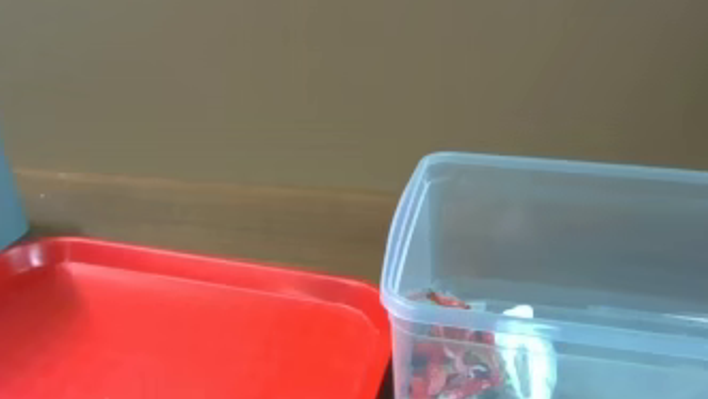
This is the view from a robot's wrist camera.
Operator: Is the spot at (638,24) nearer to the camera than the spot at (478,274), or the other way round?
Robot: spot at (478,274)
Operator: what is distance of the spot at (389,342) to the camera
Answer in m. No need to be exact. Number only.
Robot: 0.42
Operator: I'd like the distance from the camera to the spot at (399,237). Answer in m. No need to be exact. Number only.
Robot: 0.33
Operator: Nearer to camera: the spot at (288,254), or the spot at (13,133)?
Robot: spot at (288,254)
